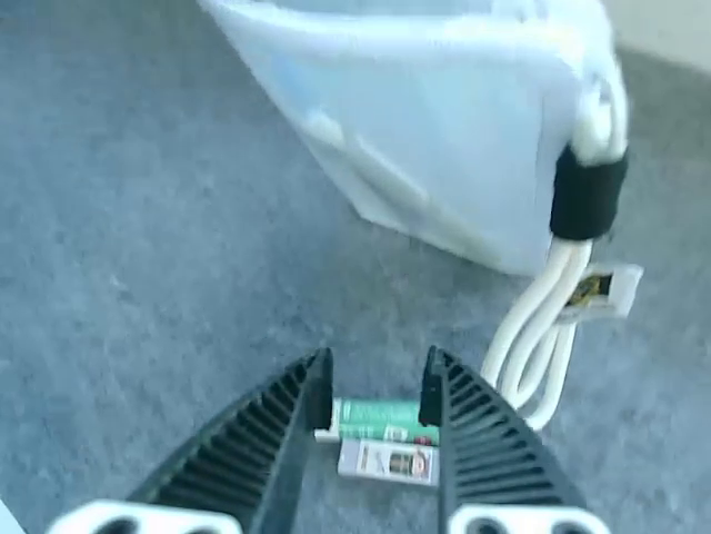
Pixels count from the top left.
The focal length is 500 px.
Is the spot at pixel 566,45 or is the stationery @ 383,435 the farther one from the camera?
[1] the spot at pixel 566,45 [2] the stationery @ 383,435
2

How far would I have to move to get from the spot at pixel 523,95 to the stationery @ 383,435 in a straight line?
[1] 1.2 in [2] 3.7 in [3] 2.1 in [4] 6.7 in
4

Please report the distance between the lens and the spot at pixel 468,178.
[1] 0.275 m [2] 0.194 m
2

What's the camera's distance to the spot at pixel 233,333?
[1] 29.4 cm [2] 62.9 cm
1

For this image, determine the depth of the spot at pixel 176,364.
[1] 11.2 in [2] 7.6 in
1

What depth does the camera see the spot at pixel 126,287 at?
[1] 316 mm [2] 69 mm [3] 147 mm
1

